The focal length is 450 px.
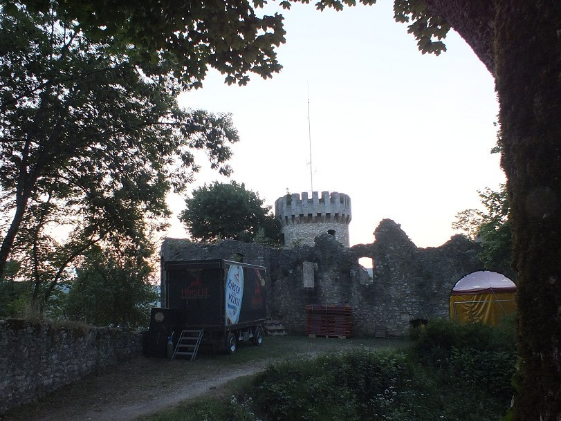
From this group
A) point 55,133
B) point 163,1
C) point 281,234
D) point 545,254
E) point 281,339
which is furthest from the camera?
point 281,234

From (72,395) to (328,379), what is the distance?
578 cm

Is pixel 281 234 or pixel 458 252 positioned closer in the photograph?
pixel 458 252

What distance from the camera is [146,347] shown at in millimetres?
13455

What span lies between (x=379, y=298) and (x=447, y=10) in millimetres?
18828

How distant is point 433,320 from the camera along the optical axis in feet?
46.2

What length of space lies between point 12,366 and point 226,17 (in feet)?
23.8

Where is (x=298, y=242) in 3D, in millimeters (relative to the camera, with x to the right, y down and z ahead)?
(1377, 2595, 35294)

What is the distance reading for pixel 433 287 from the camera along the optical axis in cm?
2023

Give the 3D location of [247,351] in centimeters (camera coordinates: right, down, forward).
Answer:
(-110, 472, 1472)

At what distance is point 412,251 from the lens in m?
20.8

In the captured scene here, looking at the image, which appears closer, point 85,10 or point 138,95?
point 85,10

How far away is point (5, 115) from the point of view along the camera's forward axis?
1082cm

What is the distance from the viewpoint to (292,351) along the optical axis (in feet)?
48.7

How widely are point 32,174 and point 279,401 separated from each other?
8.36 m

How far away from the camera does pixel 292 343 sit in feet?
58.0

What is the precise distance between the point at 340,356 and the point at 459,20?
1070 cm

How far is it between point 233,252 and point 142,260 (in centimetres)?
819

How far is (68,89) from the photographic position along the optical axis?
11.4 meters

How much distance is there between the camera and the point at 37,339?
28.7 feet

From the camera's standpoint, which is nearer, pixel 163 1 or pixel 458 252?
pixel 163 1

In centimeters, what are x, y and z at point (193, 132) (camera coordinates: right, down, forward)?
(-265, -235, 1350)

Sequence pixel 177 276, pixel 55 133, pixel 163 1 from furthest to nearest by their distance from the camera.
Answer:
1. pixel 177 276
2. pixel 55 133
3. pixel 163 1
